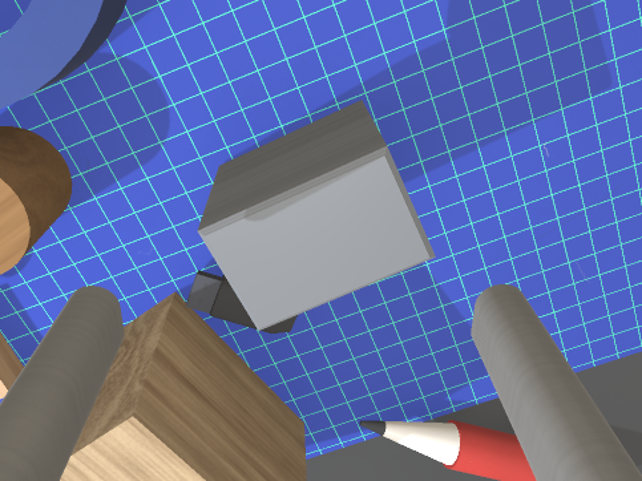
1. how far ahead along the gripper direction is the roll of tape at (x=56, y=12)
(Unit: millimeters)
51 millimeters
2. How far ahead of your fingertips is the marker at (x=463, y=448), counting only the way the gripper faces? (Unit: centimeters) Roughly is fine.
6 centimeters
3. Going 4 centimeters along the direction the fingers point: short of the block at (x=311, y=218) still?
No
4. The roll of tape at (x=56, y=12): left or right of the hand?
Left
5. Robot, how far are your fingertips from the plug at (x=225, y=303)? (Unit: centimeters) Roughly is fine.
8 centimeters
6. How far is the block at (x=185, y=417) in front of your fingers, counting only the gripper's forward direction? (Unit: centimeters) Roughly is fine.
3 centimeters
